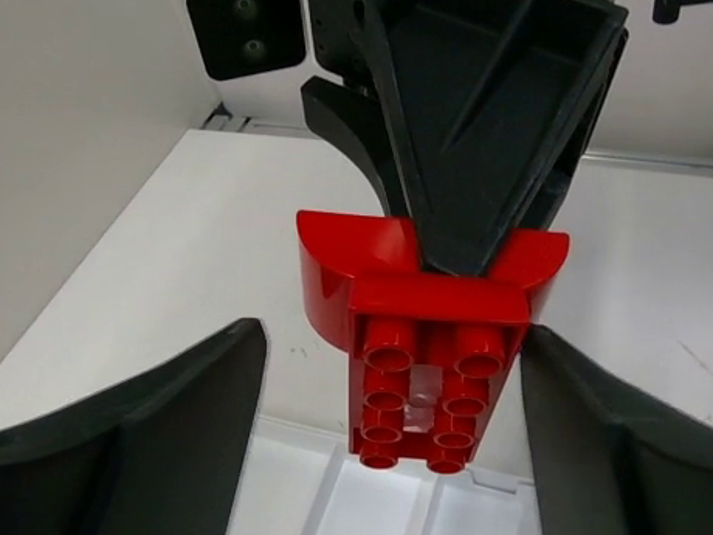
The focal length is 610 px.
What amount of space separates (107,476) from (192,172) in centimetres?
71.4

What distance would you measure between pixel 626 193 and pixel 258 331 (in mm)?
566

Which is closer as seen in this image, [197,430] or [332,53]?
[197,430]

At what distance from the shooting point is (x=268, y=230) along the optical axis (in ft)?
2.184

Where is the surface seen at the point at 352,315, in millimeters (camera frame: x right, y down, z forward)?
(-1, 9, 116)

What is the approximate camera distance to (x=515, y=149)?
14.1 cm

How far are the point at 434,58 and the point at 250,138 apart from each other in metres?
0.649

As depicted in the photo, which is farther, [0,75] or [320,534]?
[0,75]

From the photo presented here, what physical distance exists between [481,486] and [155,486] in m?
0.383

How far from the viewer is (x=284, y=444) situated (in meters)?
0.496

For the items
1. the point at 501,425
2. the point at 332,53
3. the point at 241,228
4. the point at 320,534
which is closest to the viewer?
the point at 332,53

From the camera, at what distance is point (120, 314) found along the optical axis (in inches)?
24.52

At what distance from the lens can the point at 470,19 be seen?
0.166 m

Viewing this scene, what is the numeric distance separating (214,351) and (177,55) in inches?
28.94

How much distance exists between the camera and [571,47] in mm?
156

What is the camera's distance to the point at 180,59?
783mm

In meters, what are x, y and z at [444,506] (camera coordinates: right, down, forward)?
(0.064, 0.174, 0.437)

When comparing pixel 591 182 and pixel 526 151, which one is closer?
pixel 526 151

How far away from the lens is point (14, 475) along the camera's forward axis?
0.061 m

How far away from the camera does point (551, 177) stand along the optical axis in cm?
19.0

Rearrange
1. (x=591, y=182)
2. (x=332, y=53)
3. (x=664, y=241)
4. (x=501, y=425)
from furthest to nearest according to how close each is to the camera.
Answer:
(x=591, y=182), (x=664, y=241), (x=501, y=425), (x=332, y=53)

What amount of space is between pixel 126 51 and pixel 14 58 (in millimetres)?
142

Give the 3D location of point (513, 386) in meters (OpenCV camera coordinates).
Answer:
(0.129, 0.098, 0.489)
